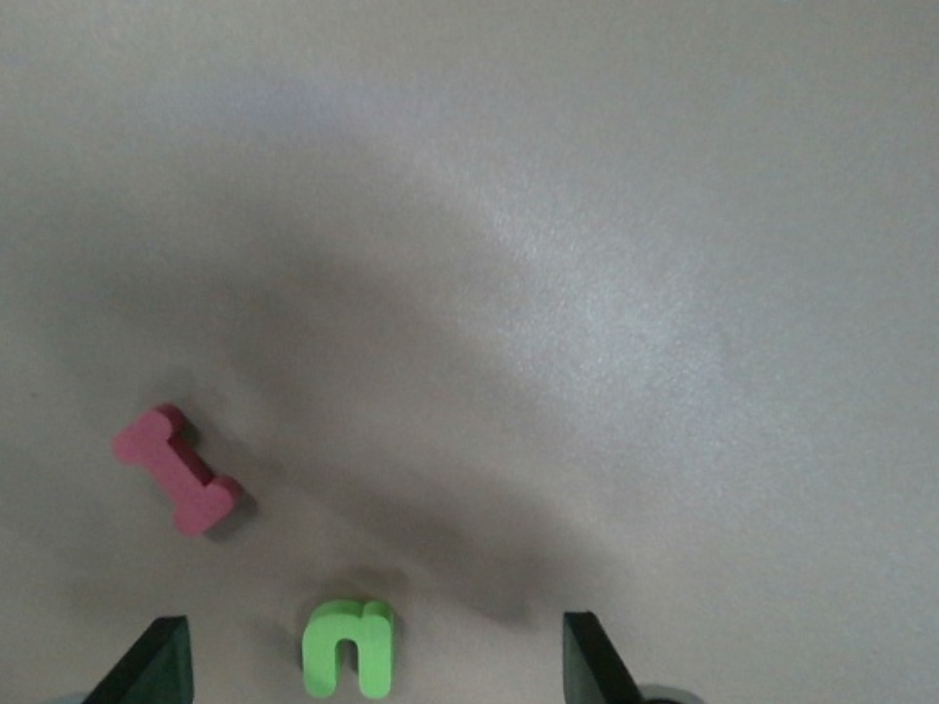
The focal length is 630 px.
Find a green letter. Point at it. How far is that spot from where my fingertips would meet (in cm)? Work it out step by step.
Where the fingertips would meet: pixel (378, 624), depth ~ 16.4 cm
Green letter: pixel (368, 624), depth ~ 16.2 cm
Ahead = object depth - fingertip depth = 16.2 - 16.4 = -0.2 cm
Right of the fingertips ~ -0.2 cm
Down from the fingertips ~ -0.1 cm
Distance = sqrt(ahead**2 + right**2 + down**2) = sqrt((-0.2)**2 + (-0.2)**2 + (-0.1)**2) = 0.3 cm
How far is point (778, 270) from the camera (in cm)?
15.3
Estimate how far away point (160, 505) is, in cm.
16.5
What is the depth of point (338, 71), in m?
0.147
